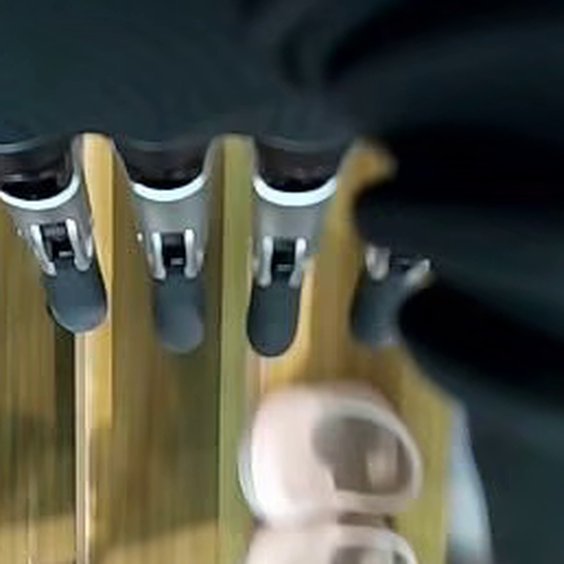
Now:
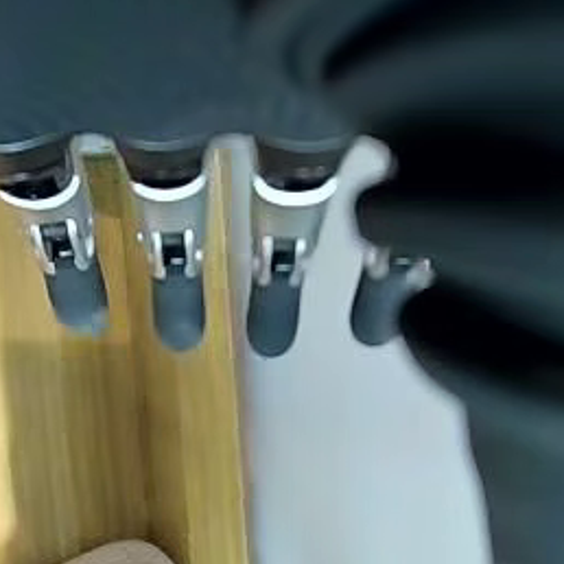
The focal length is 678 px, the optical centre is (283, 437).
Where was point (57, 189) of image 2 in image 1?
on the gripper
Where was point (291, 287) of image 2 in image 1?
on the gripper
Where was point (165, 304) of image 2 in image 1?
on the gripper
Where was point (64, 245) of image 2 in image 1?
on the gripper
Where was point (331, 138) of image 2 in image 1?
on the gripper
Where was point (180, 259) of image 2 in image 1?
on the gripper
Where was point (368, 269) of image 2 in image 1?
on the gripper
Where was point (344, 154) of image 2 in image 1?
on the gripper
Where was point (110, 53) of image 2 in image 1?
on the gripper
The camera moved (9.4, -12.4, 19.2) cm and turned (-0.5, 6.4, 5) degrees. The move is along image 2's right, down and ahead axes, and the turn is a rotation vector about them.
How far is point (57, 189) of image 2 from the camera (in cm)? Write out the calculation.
In image 1: it moves with the camera, so can't triangulate
Depth by eye ≈ 12.7 cm
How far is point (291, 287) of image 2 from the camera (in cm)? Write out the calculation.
In image 1: it moves with the camera, so can't triangulate
Depth by eye ≈ 16.2 cm
